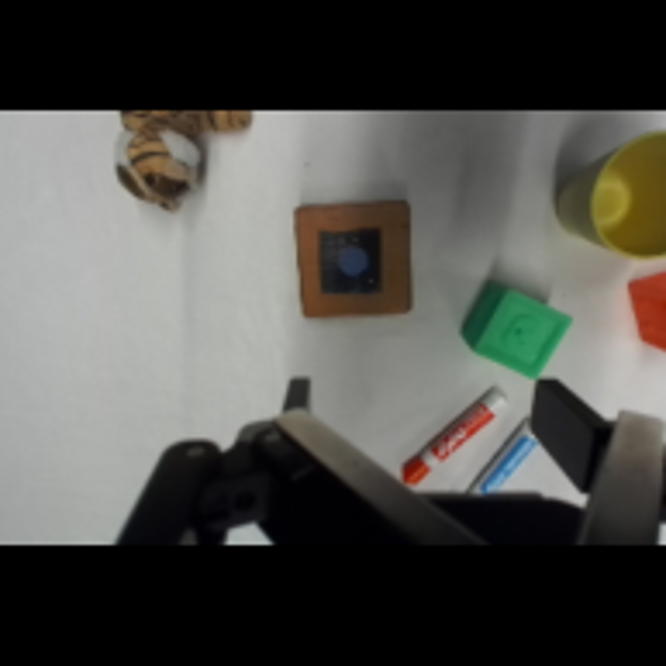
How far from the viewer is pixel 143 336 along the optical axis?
1.294ft

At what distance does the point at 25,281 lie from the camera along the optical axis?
0.39 metres

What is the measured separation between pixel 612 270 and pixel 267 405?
1.070 feet

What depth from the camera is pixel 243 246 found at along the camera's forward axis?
36.8cm

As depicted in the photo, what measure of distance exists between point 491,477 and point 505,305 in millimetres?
176

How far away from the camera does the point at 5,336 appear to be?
406 millimetres

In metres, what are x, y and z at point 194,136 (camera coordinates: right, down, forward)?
(-0.110, -0.157, 0.335)

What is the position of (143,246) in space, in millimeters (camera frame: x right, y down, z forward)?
(-169, -77, 375)

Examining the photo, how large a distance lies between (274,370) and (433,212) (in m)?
0.20

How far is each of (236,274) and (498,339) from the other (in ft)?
0.75

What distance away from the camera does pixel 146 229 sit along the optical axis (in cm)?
37.1

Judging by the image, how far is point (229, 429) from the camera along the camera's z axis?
0.41m

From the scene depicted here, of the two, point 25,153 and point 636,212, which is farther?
point 25,153

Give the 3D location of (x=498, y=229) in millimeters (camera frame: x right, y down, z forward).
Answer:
(139, -87, 347)

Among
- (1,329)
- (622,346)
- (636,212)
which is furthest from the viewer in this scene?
(1,329)

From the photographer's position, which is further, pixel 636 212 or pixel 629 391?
pixel 629 391

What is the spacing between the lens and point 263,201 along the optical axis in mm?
357

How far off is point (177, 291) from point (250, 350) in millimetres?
84

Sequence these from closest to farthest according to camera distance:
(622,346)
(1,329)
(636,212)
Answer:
1. (636,212)
2. (622,346)
3. (1,329)

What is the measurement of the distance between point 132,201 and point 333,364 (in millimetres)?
226

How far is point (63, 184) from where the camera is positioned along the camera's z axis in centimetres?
36.8

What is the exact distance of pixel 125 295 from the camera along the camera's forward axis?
0.39 m
